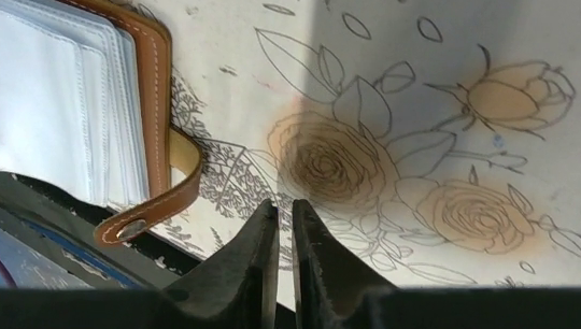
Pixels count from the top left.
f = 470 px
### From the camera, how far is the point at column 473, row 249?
~5.1 in

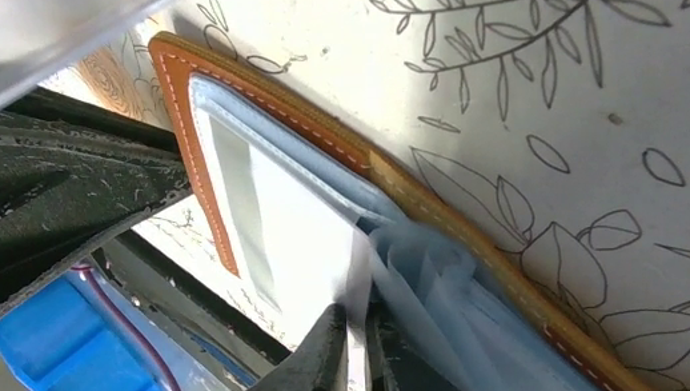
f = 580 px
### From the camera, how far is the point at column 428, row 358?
~4.3 in

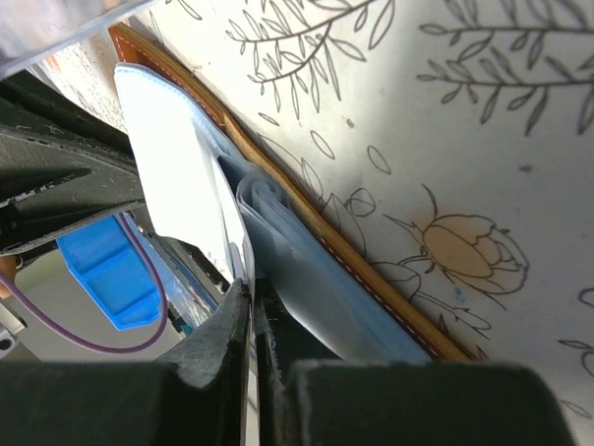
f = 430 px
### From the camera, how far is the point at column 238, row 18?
~3.5 in

